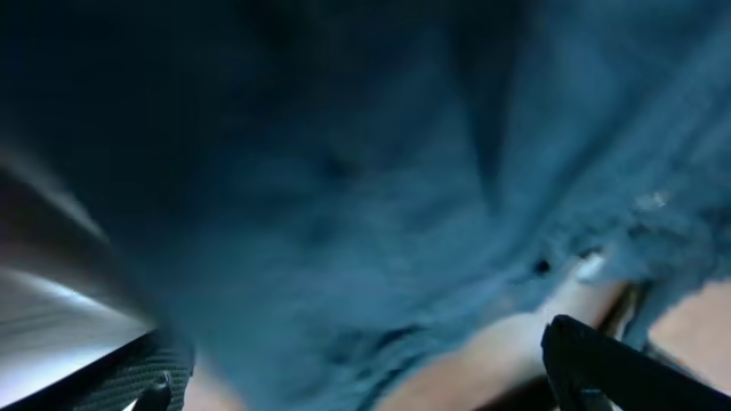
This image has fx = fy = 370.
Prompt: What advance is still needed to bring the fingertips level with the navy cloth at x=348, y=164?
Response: 0.019 m

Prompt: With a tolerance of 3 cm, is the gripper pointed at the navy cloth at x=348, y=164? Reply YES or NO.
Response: NO

